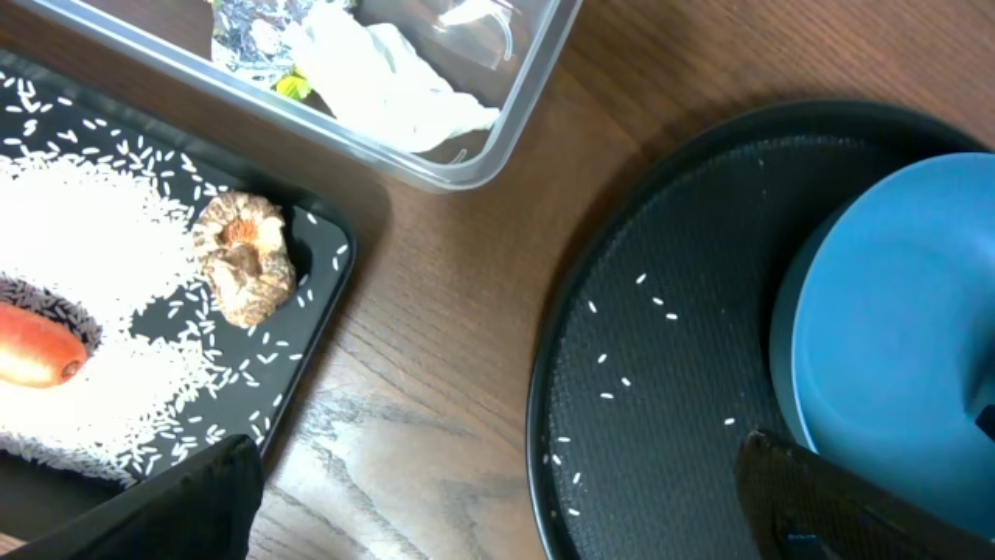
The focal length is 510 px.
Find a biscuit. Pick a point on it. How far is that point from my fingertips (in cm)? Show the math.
Where the fingertips would meet: pixel (496, 458), depth ≈ 9.5 cm
Biscuit: pixel (243, 255), depth ≈ 24.0 cm
Ahead = object depth - fingertip depth = 24.0 - 9.5 = 14.5 cm
Right of the fingertips ≈ -12.3 cm
Down from the fingertips ≈ -4.5 cm
Straight-line distance = √(ahead² + right² + down²) = √(14.5² + (-12.3)² + (-4.5)²) = 19.5 cm
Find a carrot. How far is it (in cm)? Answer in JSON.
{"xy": [31, 343], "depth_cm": 22.9}
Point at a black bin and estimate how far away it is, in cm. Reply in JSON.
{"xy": [311, 325], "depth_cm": 26.2}
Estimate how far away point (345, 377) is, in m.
0.268
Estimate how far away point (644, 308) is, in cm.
28.3
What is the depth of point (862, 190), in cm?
30.0
